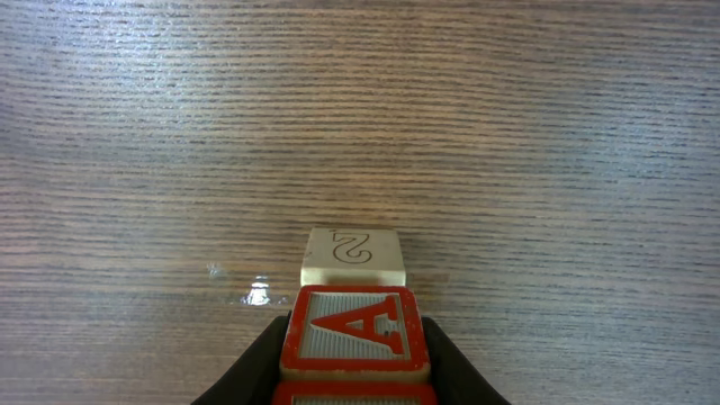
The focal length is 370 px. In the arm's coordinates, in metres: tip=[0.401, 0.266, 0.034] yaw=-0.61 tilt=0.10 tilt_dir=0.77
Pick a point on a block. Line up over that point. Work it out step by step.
Block: at (353, 257)
Going straight down, the gripper lands at: (354, 257)
Offset right in the picture ≈ 0.000 m
Offset up in the picture ≈ 0.012 m
Picture right, in the arm's axes = (cos(yaw), sin(yaw)) = (cos(-0.61), sin(-0.61)) = (0.820, -0.573)
Picture up, in the arm's axes = (-sin(yaw), cos(yaw)) = (0.573, 0.820)
Move = offset right × picture right + offset up × picture up = 0.000 × (0.820, -0.573) + 0.012 × (0.573, 0.820) = (0.007, 0.010) m
Goal = tip + move = (0.401, 0.266) + (0.007, 0.010) = (0.408, 0.276) m
Length of the move = √(0.007² + 0.010²) = 0.012 m
Lined up to begin with (within 0.02 m)? 0.012 < 0.02, so yes
